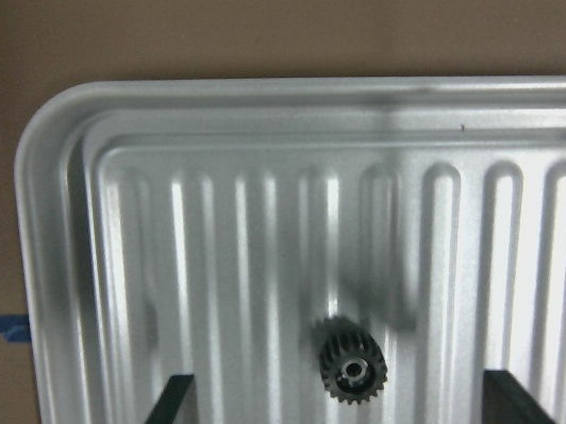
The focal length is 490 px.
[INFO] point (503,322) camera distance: 0.169 meters
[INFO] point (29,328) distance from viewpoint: 0.171 meters
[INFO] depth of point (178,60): 0.154 meters
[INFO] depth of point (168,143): 0.158 meters
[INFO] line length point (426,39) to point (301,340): 0.107 meters
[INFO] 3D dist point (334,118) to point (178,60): 0.052 meters
